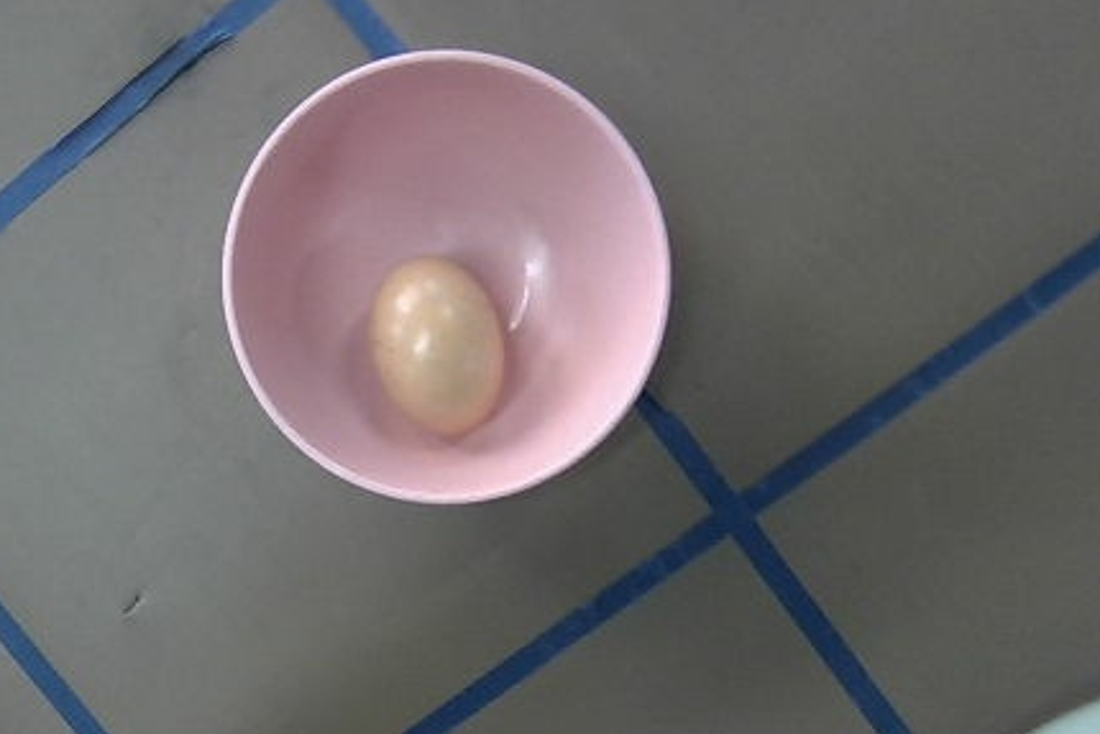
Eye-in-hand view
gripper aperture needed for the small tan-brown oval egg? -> 4.2 cm
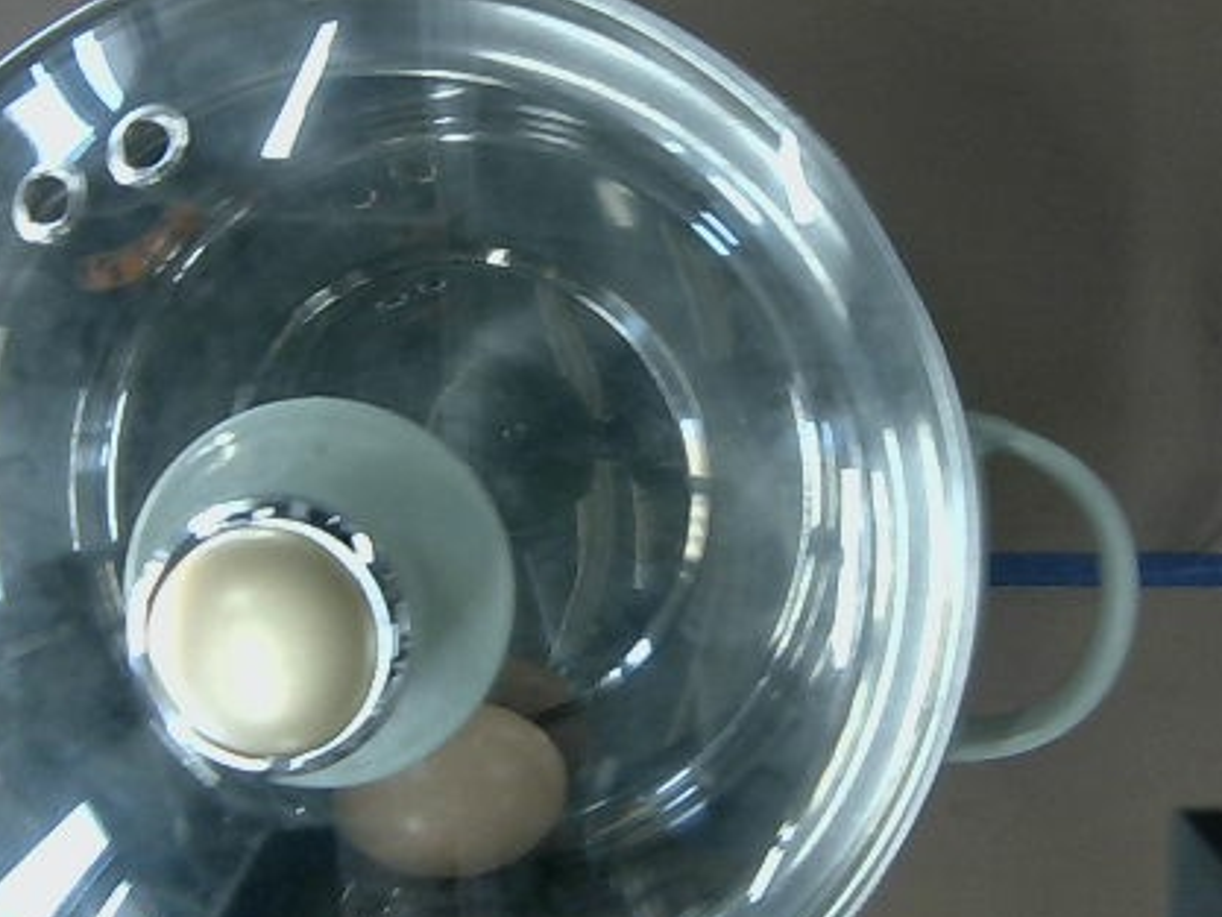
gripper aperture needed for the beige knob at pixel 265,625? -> 3.7 cm
